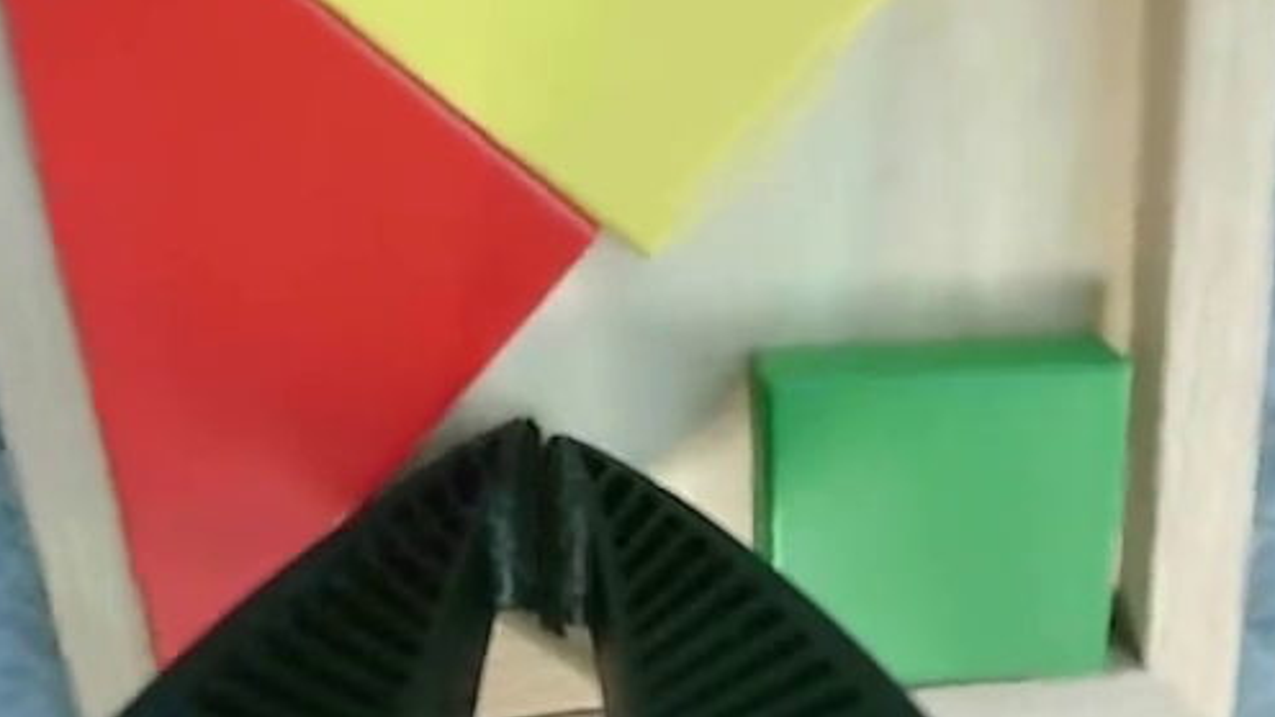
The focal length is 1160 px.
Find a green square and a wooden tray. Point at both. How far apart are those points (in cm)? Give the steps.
Green square: at (939, 476), depth ≈ 11.2 cm
Wooden tray: at (1065, 96), depth ≈ 11.0 cm
Gap in the image plane ≈ 3.8 cm
Depth gap = 11.2 - 11.0 = 0.2 cm
Total distance = sqrt(gap in the image plane^2 + depth gap^2) = sqrt(3.8^2 + 0.2^2) = 3.8 cm
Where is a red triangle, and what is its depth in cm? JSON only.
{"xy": [299, 255], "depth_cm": 10.6}
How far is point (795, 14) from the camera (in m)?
0.100
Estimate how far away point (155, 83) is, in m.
0.101
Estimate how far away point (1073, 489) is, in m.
0.113
